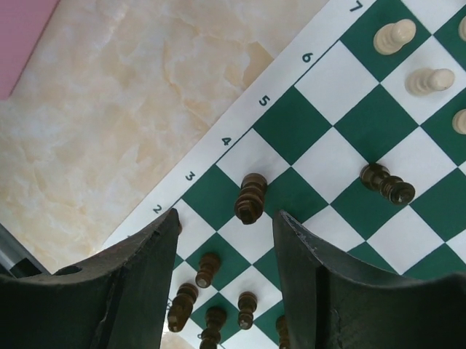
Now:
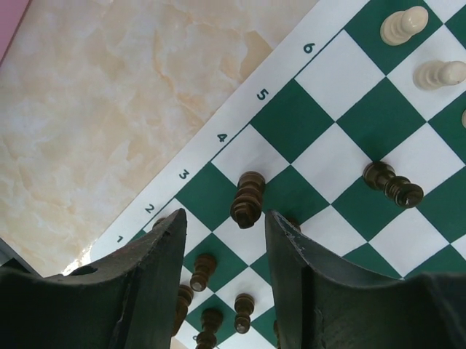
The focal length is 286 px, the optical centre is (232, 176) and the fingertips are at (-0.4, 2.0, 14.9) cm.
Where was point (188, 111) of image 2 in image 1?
[195, 117]
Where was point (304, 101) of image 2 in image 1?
[303, 106]
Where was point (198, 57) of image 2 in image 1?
[204, 66]
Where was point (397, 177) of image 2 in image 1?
[391, 176]
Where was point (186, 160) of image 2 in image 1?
[192, 162]
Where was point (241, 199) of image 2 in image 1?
[245, 197]
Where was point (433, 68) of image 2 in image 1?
[423, 75]
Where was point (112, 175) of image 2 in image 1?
[122, 177]
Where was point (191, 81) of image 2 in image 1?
[198, 88]
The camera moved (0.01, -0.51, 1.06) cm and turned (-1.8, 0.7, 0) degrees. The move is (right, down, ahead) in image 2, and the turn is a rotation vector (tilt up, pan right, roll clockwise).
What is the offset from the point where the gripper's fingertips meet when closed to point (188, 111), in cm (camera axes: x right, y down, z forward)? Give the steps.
Match in image 1: (195, 117)
Lens distortion: small
Corrected for the turn = (195, 117) rotated by (1.8, -0.7, 0) degrees = (191, 107)
Parallax in y = 107 - 111 = -4 px, too small to triangulate
Depth by eye ~ 18.3 cm
Right of the camera = (x - centre x) * depth / focal length = (188 - 232) * 18.3 / 286 = -2.8 cm
Down from the camera = (y - centre y) * depth / focal length = (111 - 176) * 18.3 / 286 = -4.2 cm
From the fingertips = (right, down, depth) - fingertips = (-2.8, -4.2, 18.3) - (-0.4, 2.0, 14.9) = (-2.4, -6.2, 3.4) cm
Between the fingers? no
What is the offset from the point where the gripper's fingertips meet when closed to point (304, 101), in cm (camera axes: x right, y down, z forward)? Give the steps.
Match in image 1: (303, 106)
Lens distortion: small
Corrected for the turn = (303, 106) rotated by (1.8, -0.7, 0) degrees = (300, 97)
Parallax in x = 300 - 304 = -4 px, too small to triangulate
Depth by eye ~ 17.1 cm
Right of the camera = (x - centre x) * depth / focal length = (304 - 232) * 17.1 / 286 = 4.3 cm
Down from the camera = (y - centre y) * depth / focal length = (101 - 176) * 17.1 / 286 = -4.5 cm
From the fingertips = (right, down, depth) - fingertips = (4.3, -4.5, 17.1) - (-0.4, 2.0, 14.9) = (4.7, -6.5, 2.2) cm
Between the fingers? no
